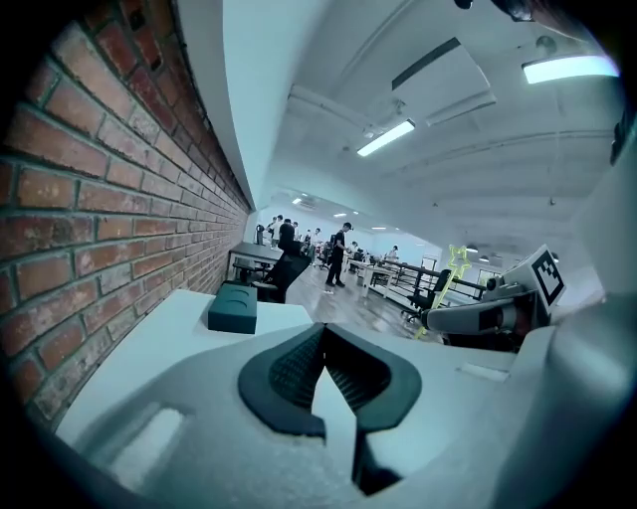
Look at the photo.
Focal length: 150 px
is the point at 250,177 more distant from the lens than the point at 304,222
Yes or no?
no
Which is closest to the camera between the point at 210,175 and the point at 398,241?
the point at 210,175
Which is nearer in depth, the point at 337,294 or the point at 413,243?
the point at 337,294
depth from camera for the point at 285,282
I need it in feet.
~4.8ft
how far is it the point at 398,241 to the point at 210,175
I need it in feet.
~15.7ft
